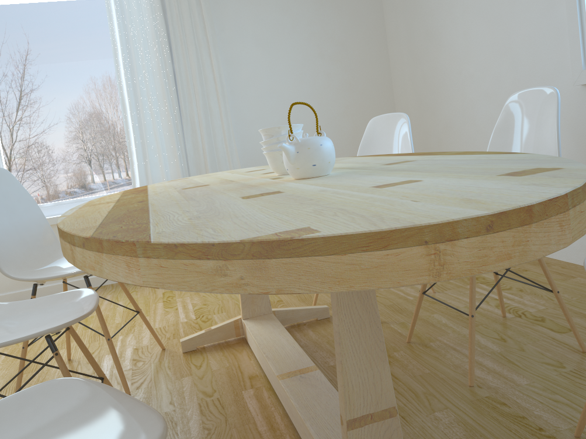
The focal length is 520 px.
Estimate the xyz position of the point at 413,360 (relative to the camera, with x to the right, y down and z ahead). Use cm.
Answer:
(43, 50, 188)

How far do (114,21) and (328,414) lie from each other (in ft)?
10.3

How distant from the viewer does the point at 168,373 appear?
2074 mm

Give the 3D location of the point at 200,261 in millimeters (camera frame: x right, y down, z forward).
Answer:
(-117, 53, 661)

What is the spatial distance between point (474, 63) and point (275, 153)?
2031 millimetres

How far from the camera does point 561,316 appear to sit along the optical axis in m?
2.07

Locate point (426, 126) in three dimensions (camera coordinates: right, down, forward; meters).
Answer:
(0.99, -0.69, 3.81)

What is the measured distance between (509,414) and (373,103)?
10.0 ft

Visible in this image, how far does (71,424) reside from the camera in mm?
808

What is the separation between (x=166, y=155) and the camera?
3.65 metres

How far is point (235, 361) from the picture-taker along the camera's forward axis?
2.09m

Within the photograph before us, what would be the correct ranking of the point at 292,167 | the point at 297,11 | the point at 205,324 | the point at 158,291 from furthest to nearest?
1. the point at 297,11
2. the point at 158,291
3. the point at 205,324
4. the point at 292,167

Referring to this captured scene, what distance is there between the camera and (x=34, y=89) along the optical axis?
3.55 metres

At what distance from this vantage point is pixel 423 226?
1.85 feet

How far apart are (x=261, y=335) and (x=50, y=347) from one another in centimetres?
90

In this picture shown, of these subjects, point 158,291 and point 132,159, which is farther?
point 132,159

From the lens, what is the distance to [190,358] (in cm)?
219

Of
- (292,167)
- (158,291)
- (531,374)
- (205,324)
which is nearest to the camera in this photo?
(292,167)

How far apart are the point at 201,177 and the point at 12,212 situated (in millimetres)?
778

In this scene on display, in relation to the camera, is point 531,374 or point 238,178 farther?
point 238,178

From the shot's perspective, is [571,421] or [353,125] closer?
[571,421]

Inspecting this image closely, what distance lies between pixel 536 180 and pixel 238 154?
325 centimetres

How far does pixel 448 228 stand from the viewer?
566 millimetres
